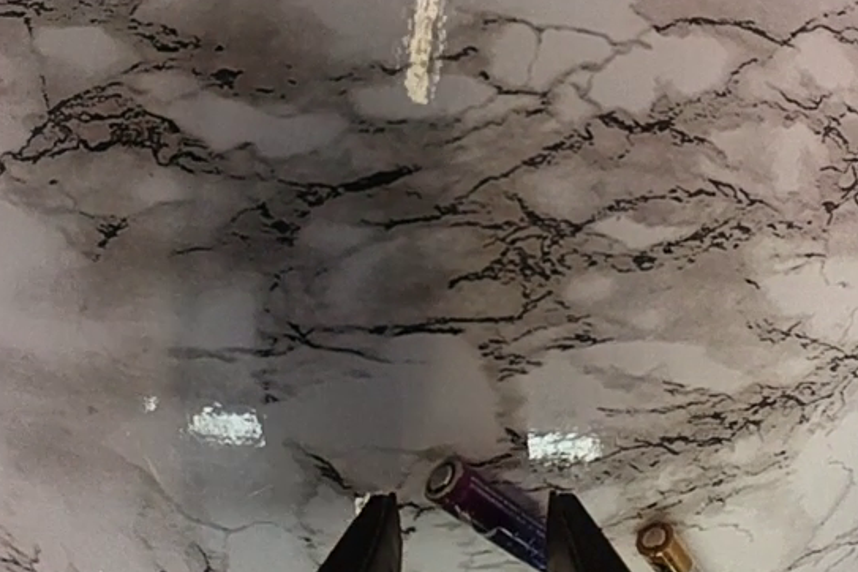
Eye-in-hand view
Euclidean distance to the dark blue-purple battery @ [455, 487] from fingertips = 1 centimeter
